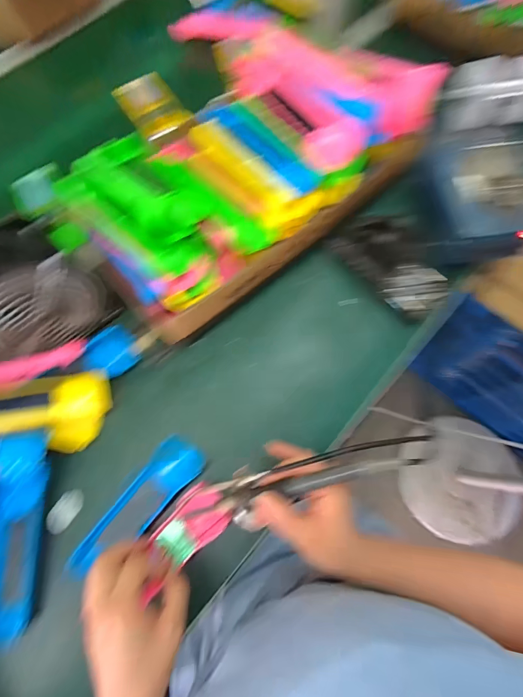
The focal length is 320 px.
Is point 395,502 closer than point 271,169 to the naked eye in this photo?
No

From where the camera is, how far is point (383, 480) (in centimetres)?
106.7

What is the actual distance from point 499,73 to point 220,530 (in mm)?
592

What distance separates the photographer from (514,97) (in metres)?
0.375

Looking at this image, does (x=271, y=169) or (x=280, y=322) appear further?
(x=280, y=322)

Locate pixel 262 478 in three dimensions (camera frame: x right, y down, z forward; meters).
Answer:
(0.001, 0.112, 0.276)

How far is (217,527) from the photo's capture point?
331 mm

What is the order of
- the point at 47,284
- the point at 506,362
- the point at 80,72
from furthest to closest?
the point at 506,362, the point at 80,72, the point at 47,284

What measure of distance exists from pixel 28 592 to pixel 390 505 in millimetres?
1019

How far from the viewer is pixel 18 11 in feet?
1.820

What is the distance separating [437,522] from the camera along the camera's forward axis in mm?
983

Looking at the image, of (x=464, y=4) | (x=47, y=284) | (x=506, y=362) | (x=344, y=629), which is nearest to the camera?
(x=344, y=629)

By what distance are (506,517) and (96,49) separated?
153.4 centimetres

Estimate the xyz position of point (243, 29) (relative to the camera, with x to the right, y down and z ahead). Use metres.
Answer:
(-0.034, -0.596, 0.595)

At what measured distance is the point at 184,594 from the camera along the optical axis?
283 millimetres

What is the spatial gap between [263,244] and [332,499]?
0.873 ft

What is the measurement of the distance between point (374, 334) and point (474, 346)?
0.597 meters

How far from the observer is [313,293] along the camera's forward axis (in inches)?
17.44

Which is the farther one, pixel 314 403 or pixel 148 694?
pixel 314 403

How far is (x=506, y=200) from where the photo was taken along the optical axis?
15.03 inches

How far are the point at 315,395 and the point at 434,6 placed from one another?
0.671 m

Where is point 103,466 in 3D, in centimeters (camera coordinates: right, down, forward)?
(-18.5, 13.8, 37.3)

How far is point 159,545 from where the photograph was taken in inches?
12.54
